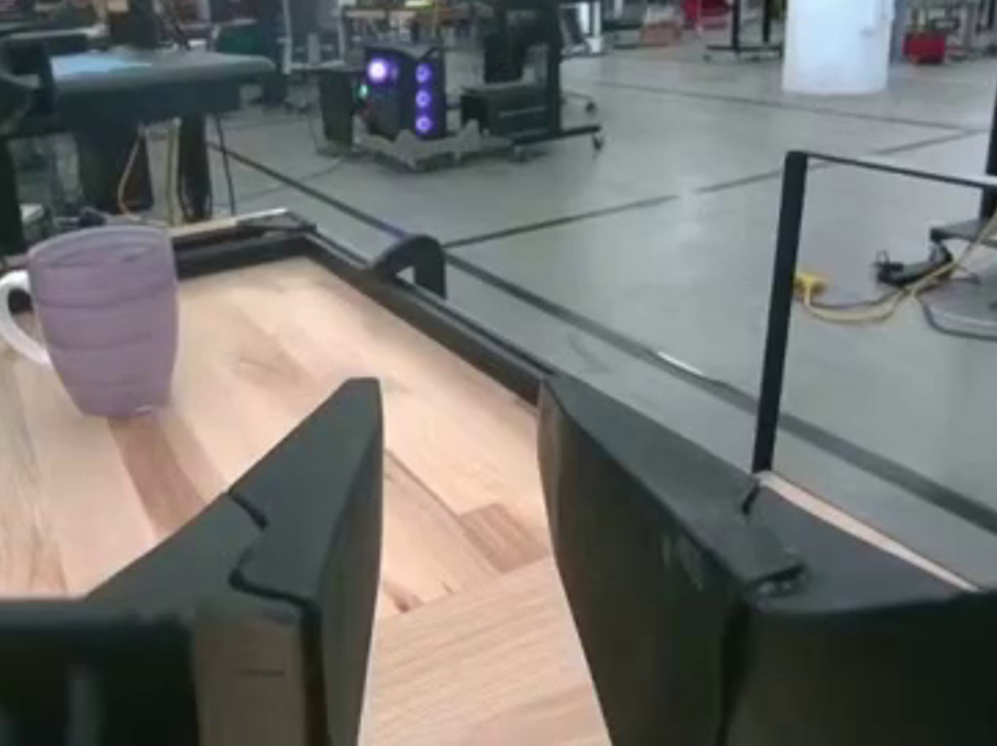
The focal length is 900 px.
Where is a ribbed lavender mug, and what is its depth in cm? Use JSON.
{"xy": [100, 279], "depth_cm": 51.1}
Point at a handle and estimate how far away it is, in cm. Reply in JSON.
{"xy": [31, 348], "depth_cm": 58.3}
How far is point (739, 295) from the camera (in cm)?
298.0
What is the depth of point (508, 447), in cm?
48.5
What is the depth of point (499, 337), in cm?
59.4
